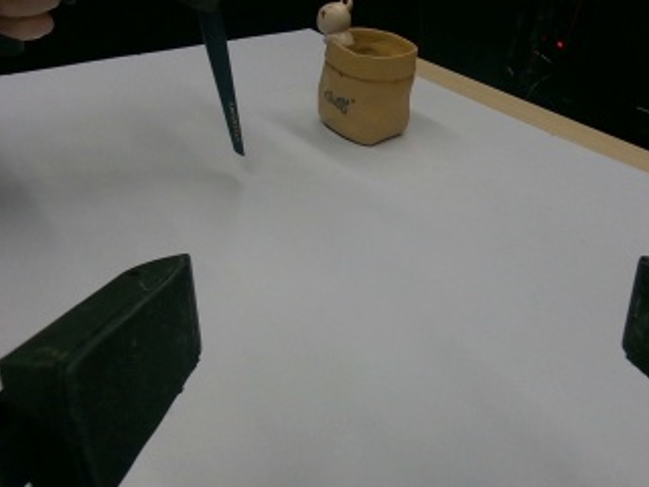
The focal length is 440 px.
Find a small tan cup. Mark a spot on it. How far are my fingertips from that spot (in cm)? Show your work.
Where the fingertips would meet: at (407, 268), depth ≈ 11.2 cm
Small tan cup: at (368, 67), depth ≈ 33.8 cm
Forward = object depth - fingertip depth = 33.8 - 11.2 = 22.6 cm
Right of the fingertips ≈ -1.2 cm
Down from the fingertips ≈ -14.1 cm
Total distance = √(forward² + right² + down²) = √(22.6² + (-1.2)² + (-14.1)²) = 26.7 cm
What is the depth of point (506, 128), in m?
0.426
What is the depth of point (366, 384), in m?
0.205
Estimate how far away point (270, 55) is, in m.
0.540
